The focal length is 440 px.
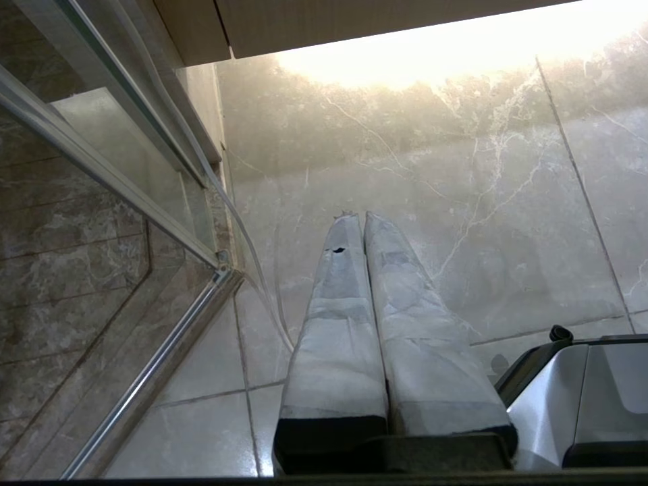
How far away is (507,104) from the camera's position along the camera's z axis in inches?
29.03

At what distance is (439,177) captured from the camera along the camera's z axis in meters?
0.70

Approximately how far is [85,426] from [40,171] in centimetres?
39.5

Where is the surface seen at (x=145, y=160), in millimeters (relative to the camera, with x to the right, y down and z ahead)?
(-171, -78, 419)

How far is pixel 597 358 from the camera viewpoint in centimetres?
39.9

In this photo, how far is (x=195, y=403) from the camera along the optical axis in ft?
2.00

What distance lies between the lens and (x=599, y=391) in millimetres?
392

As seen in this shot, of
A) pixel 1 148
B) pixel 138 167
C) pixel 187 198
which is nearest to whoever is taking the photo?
pixel 138 167

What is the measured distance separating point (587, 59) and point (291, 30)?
1.846 ft

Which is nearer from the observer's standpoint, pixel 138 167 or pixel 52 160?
pixel 138 167

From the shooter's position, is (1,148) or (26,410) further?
(1,148)

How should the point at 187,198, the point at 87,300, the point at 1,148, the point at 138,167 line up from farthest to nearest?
the point at 1,148
the point at 87,300
the point at 187,198
the point at 138,167

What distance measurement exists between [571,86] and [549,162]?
0.15 m

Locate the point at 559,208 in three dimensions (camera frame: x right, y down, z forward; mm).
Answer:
(371, -53, 687)

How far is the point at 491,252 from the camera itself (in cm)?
67.1

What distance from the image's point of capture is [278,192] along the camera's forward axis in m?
0.70

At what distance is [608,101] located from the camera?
73.6 centimetres

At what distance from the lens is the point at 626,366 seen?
1.300ft

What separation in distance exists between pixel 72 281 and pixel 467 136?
25.59 inches

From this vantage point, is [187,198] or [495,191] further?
[495,191]

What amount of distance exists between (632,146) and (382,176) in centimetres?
41.4

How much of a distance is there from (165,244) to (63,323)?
0.574ft

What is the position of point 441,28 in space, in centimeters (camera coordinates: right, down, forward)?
(20.2, -37.0, 75.8)
